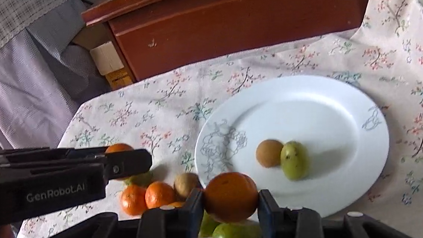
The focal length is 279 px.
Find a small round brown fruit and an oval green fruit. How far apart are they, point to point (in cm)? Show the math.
Small round brown fruit: at (269, 153), depth: about 26.0 cm
Oval green fruit: at (293, 160), depth: about 23.9 cm
Offset across the image: about 1.9 cm
Depth offset = 26.0 - 23.9 = 2.1 cm
Straight-line distance = sqrt(offset across the image^2 + depth offset^2) = sqrt(1.9^2 + 2.1^2) = 2.8 cm
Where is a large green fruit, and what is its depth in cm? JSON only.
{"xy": [237, 237], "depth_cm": 21.2}
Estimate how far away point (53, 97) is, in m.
0.558
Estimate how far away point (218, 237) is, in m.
0.217
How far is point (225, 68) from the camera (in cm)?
42.3
